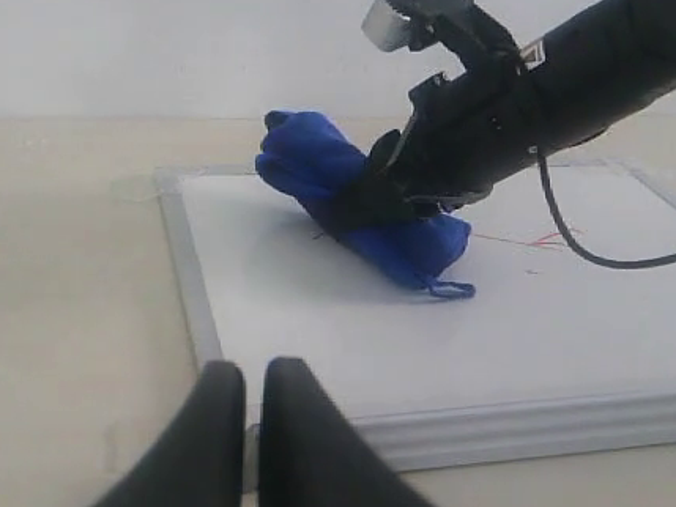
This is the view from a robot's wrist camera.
> Do we move right or left to line up with the small white-and-red sticker located at <531, 55>?
[A] left
[B] right
B
> How far up or down in the gripper frame must the TCP shift to be aligned with the small white-and-red sticker located at <531, 55>?
[A] 24 mm down
[B] 24 mm up
B
> What is the projected distance from the fingertips to the small white-and-red sticker located at <531, 55> along the approach direction?
[A] 167 mm
[B] 296 mm
B
